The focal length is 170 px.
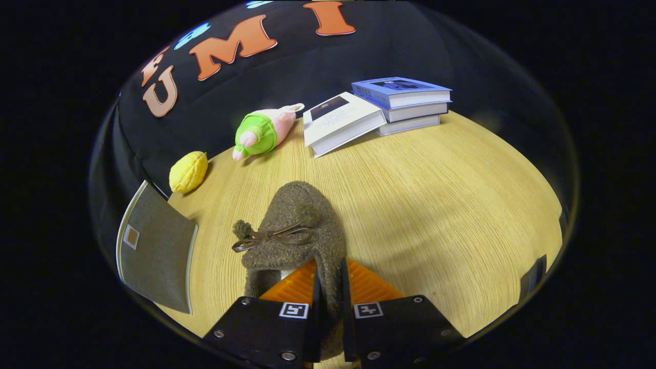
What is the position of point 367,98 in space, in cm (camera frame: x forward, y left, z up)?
(33.5, -8.1, 25.0)

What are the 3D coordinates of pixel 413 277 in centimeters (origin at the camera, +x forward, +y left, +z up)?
(13.0, -7.9, -9.7)

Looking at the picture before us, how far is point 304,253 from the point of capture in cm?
12.6

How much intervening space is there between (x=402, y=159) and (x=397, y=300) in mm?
242

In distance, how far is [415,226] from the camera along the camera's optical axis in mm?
172

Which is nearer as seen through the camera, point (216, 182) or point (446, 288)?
point (446, 288)

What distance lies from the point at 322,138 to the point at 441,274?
297 mm

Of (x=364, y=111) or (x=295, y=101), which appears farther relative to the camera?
(x=295, y=101)

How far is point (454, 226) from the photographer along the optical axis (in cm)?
15.3

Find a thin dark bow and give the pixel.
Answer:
(278, 236)

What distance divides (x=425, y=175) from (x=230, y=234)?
33.3 cm

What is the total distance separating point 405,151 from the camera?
266mm

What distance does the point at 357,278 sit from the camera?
0.350 ft

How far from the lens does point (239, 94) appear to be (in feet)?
1.518

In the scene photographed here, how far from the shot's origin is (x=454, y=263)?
12.3cm

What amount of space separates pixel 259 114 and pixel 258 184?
0.191 metres

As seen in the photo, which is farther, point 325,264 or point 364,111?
point 364,111

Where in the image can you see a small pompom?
(241, 228)

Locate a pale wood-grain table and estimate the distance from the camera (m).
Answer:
(435, 205), 0.183 m

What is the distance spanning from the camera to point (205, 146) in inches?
23.32
